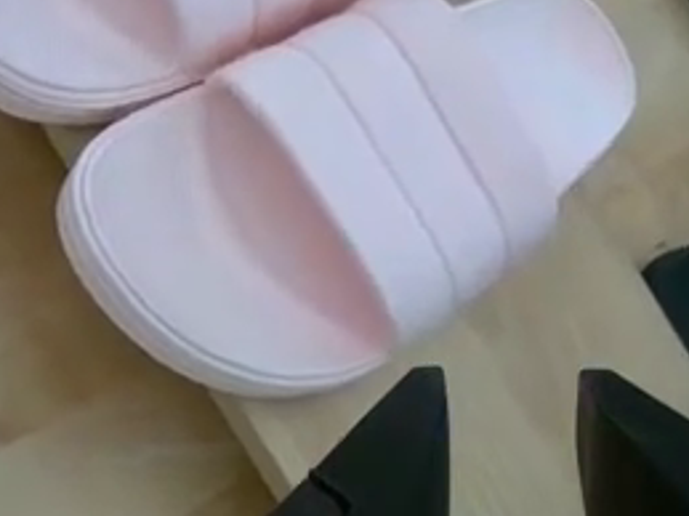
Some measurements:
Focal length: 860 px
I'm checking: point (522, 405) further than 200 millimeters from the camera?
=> Yes
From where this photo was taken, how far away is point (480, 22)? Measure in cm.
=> 31.9 centimeters
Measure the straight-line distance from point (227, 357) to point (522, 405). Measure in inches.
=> 5.1 inches
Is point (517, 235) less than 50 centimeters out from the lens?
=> Yes
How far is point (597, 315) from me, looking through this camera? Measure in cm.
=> 34.6 centimeters
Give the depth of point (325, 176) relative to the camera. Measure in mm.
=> 232 millimeters
